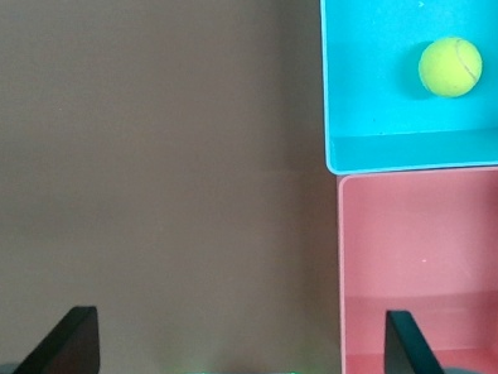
### What is the depth value of the tennis ball? In centimetres, please.
approximately 51.4 centimetres

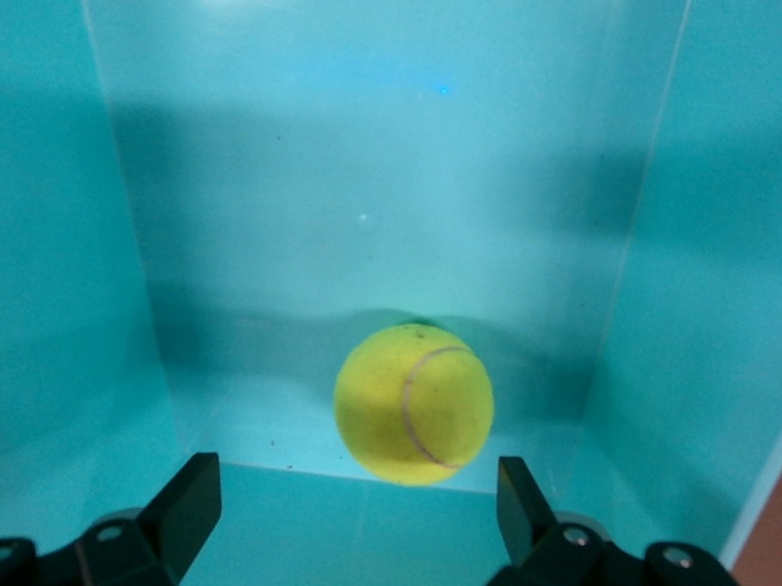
### What is the depth value of the tennis ball? In centimetres, please.
approximately 16.7 centimetres

